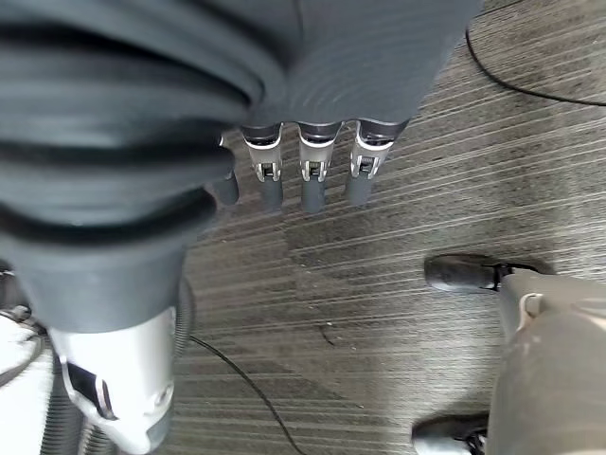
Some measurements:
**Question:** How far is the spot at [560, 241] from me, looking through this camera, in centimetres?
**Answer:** 49.0 centimetres.

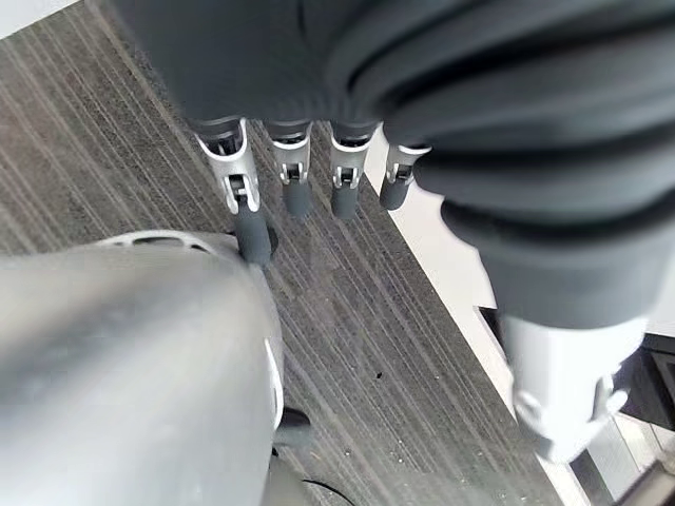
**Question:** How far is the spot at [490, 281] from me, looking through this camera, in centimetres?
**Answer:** 9.4 centimetres.

